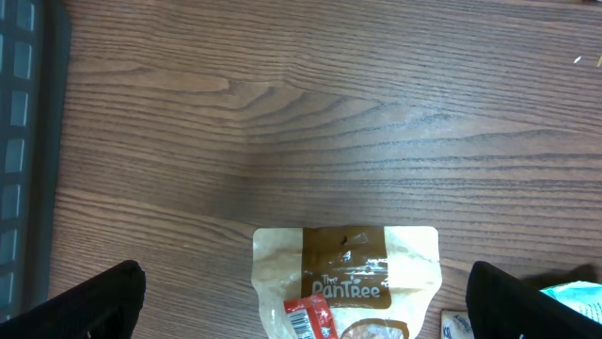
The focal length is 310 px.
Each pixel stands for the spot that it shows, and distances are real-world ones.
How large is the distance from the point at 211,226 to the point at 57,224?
0.156 meters

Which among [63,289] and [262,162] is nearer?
[262,162]

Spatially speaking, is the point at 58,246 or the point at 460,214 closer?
the point at 460,214

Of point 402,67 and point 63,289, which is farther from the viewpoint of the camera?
point 63,289

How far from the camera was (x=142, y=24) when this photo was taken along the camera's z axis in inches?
10.72

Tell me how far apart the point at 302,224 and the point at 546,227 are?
20.0 centimetres

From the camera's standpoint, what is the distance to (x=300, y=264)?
255mm

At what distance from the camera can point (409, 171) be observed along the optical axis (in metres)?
0.254

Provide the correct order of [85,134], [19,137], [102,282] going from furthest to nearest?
[85,134] > [19,137] > [102,282]

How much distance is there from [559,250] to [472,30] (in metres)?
0.191

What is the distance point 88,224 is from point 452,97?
34.8 cm

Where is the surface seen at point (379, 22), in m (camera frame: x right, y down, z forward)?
(0.063, -0.122, 0.250)

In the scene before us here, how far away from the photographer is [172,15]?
269mm

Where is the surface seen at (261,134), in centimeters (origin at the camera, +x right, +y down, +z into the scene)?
(-3.6, -3.1, 26.6)

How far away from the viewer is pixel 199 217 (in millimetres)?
277

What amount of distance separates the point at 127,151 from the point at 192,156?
0.063 m

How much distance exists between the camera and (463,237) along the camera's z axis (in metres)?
0.253

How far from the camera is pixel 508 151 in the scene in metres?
0.245

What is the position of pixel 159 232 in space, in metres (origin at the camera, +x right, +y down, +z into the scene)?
(-0.133, 0.057, 0.282)

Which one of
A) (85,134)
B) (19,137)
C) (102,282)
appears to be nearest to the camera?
(102,282)

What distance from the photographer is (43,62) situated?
249 millimetres

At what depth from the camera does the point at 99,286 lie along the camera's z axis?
0.081 meters

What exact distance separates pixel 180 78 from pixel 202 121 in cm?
4.4
